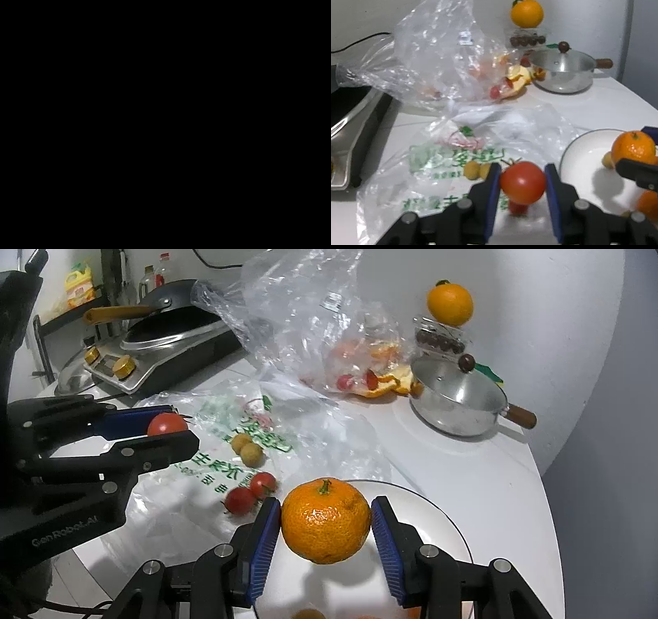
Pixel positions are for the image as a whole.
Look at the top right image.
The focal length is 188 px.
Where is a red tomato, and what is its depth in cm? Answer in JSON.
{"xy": [523, 182], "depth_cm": 10.2}
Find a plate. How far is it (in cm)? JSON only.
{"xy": [581, 145], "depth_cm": 25.8}
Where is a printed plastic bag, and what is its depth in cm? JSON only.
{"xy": [450, 157], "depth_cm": 27.6}
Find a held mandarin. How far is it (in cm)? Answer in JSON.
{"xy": [633, 147], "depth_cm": 13.0}
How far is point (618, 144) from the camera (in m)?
0.14
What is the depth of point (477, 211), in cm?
7.6
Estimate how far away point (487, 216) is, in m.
0.07
